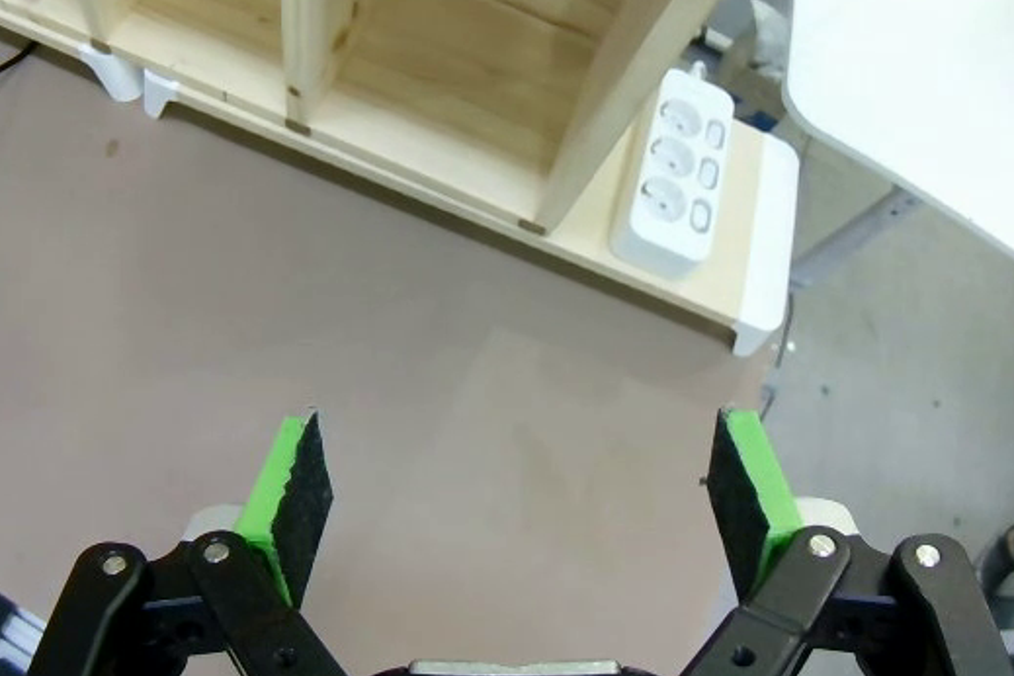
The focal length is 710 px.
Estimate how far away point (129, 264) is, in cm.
49.3
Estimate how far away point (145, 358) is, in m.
0.47
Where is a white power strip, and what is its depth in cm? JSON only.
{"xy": [667, 211], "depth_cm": 51.9}
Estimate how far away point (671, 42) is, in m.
0.33
